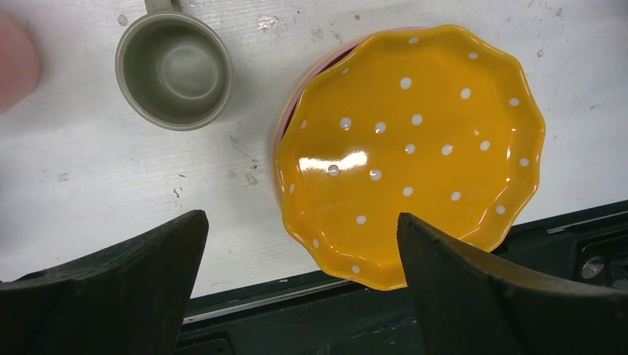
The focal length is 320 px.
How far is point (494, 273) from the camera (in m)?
0.076
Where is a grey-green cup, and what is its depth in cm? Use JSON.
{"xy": [174, 70], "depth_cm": 22.7}
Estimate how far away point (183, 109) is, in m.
0.222
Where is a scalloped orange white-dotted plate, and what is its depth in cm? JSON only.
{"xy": [410, 148], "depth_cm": 23.6}
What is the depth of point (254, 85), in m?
0.247
